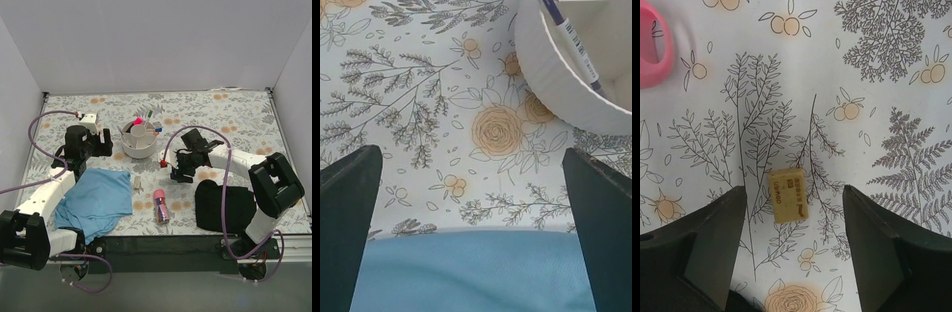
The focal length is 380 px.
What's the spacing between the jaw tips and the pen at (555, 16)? 10.3cm
